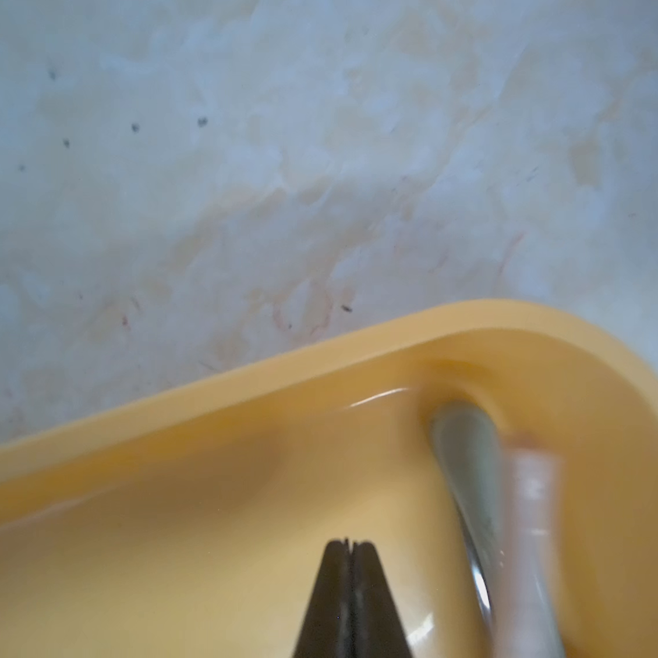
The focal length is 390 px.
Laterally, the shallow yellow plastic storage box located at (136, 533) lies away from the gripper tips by 5.3 cm to the left.
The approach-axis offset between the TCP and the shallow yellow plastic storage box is 0.7 cm.
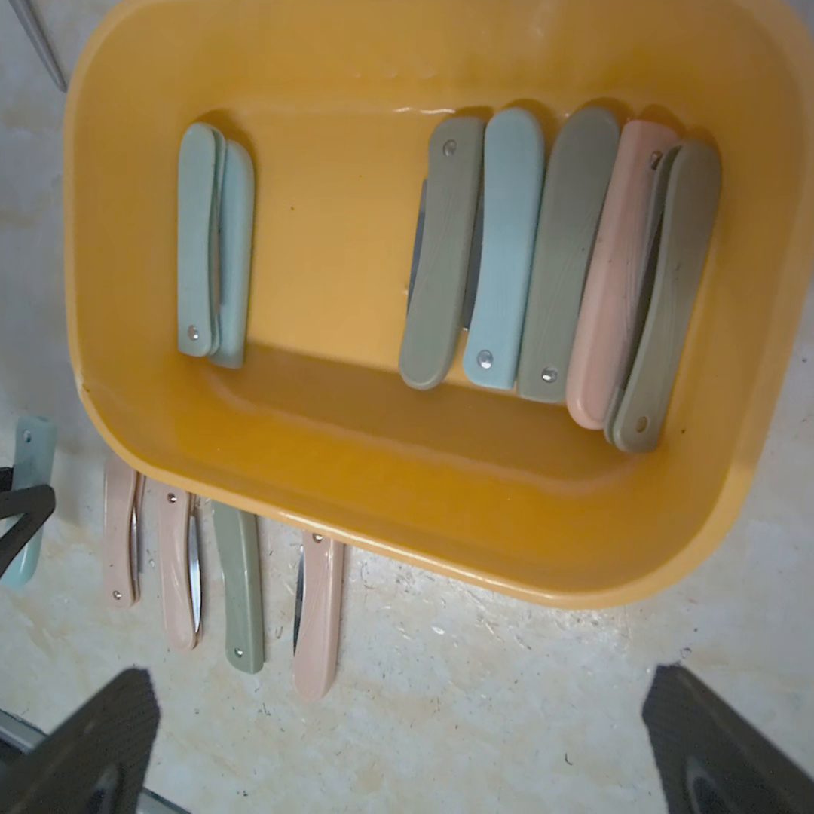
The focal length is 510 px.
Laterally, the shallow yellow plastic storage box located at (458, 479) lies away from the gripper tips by 2.0 cm to the right.
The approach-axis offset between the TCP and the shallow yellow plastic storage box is 11.2 cm.
